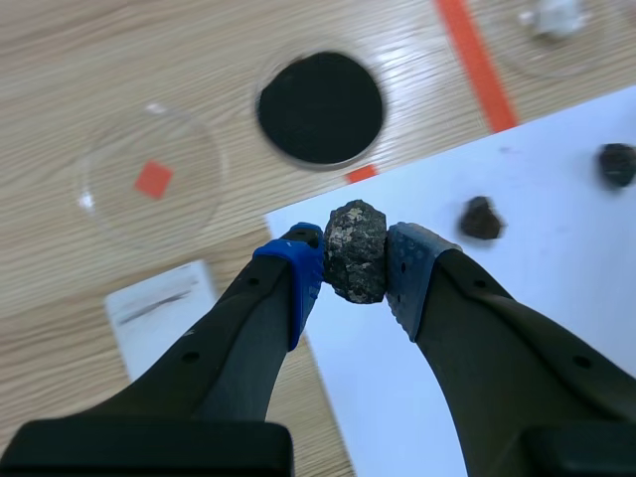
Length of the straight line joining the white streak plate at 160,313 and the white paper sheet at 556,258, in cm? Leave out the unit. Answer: 24.2
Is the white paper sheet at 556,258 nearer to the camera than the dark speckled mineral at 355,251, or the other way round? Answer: dark speckled mineral
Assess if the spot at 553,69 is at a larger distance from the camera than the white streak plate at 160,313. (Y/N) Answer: Y.
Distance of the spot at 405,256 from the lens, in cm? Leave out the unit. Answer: 12.0
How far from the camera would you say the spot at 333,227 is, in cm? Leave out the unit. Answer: 13.2
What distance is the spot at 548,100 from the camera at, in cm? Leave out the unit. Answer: 25.8
